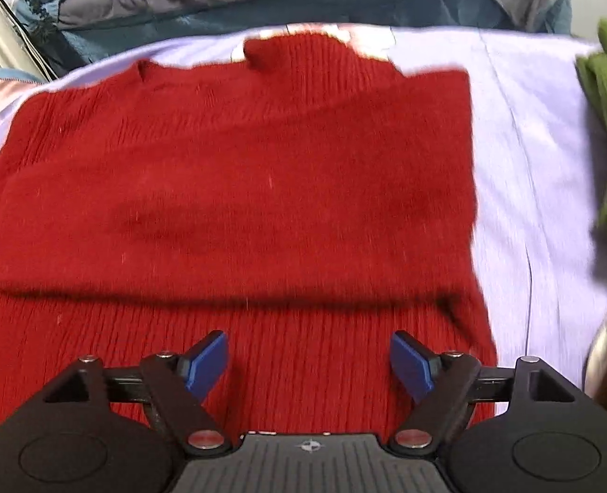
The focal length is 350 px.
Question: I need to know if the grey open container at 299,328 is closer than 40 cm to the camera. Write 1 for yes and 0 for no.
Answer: No grey open container in view

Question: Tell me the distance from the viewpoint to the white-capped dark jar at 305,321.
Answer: Can't see any white-capped dark jar

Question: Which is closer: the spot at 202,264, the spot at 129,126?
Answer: The spot at 202,264

